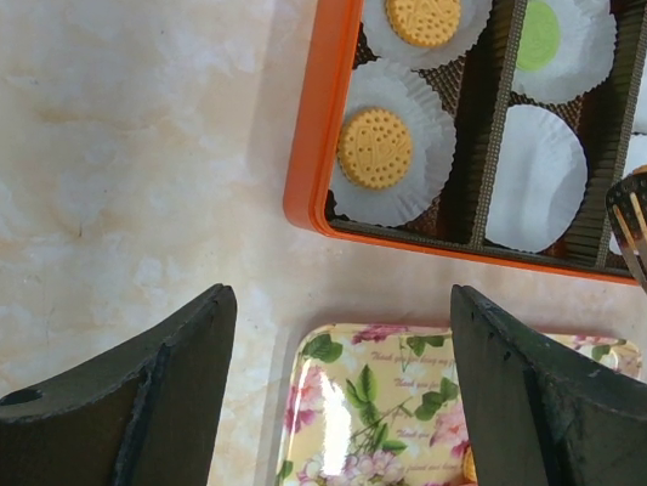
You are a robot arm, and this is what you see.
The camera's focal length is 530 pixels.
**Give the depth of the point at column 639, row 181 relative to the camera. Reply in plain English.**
Maybe 25.7 centimetres.

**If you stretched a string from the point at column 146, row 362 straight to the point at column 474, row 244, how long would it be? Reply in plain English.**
Roughly 24.9 centimetres.

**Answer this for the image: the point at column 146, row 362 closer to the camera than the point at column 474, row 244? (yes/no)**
yes

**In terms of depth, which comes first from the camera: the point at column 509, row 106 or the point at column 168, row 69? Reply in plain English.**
The point at column 168, row 69.

